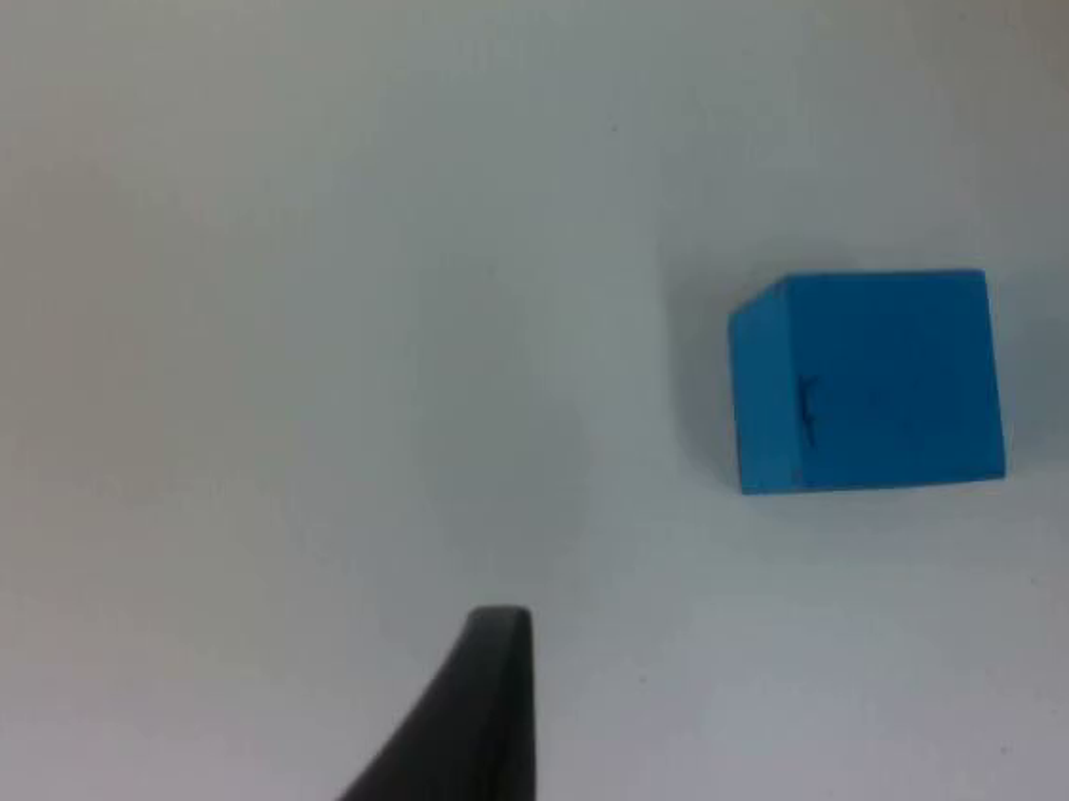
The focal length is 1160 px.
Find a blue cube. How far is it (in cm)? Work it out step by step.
Position in the image: (868, 379)
Opposite edges: (730, 389), (996, 370)
Size in the image = sqrt((996 - 730)^2 + (389 - 370)^2) = 267 px
Physical size ≈ 6.6 cm
Distance = focal length * physical size / size in the image = 1160 * 6.6 / 267 = 28.7 cm
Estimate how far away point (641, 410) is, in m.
0.309
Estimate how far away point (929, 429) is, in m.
0.268
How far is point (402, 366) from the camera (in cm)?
30.3
